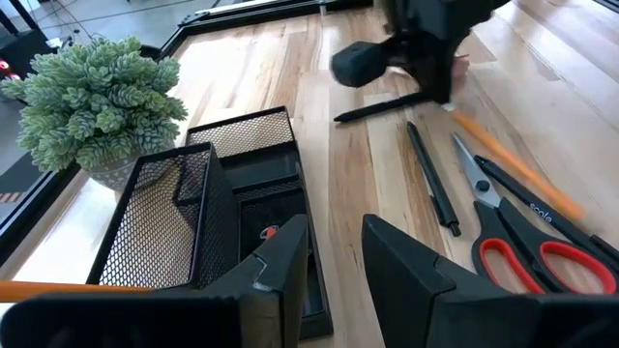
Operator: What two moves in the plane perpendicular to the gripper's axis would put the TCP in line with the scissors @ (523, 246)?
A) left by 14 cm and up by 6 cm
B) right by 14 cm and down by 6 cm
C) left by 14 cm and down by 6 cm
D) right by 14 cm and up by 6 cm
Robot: B)
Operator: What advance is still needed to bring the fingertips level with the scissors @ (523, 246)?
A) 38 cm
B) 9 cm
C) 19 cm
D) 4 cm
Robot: B)
